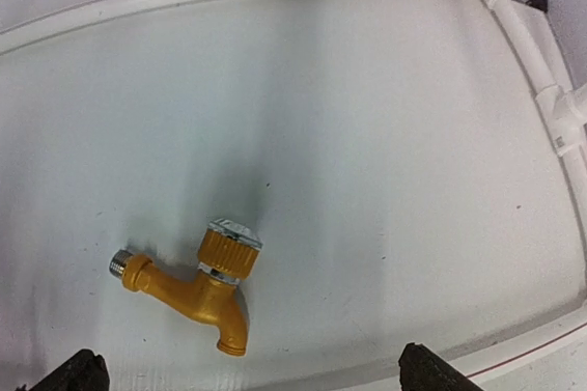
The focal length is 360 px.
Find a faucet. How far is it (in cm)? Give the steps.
Location: (229, 249)
Endpoints: (176, 310), (233, 222)
Size in pixels = √((233 - 176)² + (310 - 222)²) = 105 px
Actual size ≈ 7.1 cm
Distance = focal length × actual size / size in pixels = 360 × 7.1 / 105 = 24.3 cm
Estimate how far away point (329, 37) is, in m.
0.315
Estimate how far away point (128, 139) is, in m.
0.289
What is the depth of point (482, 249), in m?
0.249
